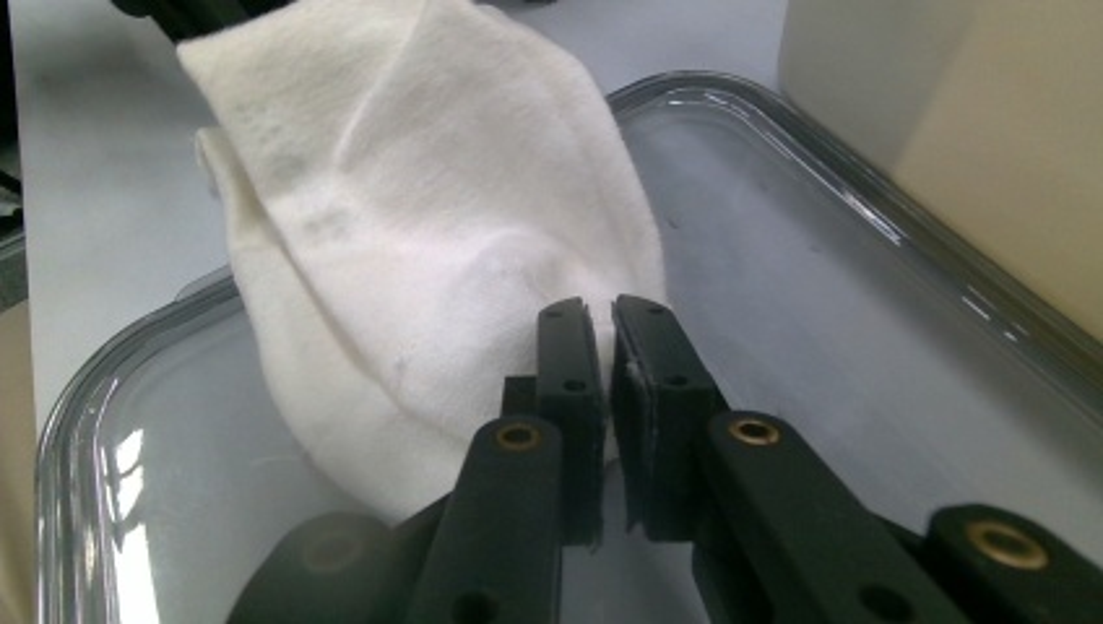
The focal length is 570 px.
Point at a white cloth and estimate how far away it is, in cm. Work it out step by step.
Location: (420, 162)
Edges: (245, 299), (624, 156)
Size in pixels = sqrt((624 - 245)^2 + (299 - 156)^2) = 405 px
Real size: about 8.0 cm
Depth = focal length * real size / size in pixels = 570 * 8.0 / 405 = 11.3 cm
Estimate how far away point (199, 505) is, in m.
0.12
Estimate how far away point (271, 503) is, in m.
0.12
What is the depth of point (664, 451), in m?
0.07
